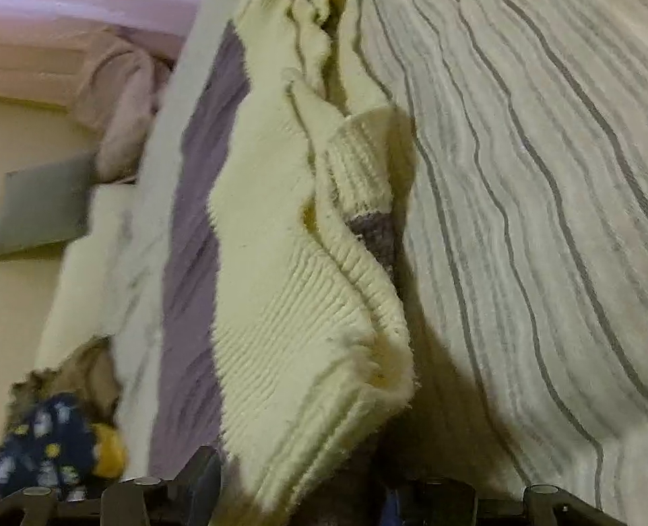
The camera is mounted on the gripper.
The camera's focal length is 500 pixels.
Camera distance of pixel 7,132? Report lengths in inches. About 64.8 in.
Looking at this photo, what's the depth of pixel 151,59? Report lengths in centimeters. I'd estimate 152.0 cm.
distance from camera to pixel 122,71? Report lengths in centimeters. It's roughly 149.7 cm from the lens.
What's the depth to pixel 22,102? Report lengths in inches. Approximately 68.3 in.
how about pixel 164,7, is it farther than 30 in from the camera yes
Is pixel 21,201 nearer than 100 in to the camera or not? yes
